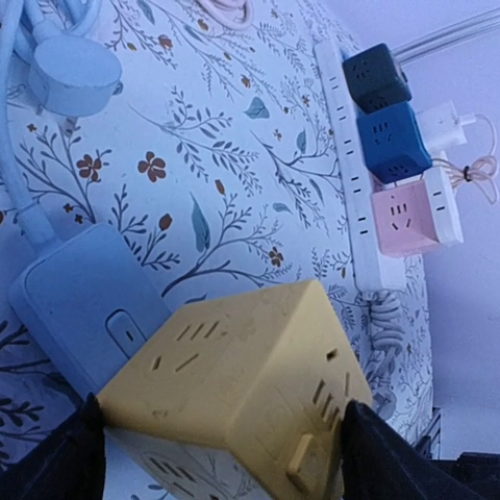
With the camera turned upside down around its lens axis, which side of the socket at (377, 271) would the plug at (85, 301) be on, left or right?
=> right
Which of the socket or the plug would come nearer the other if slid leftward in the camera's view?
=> the socket
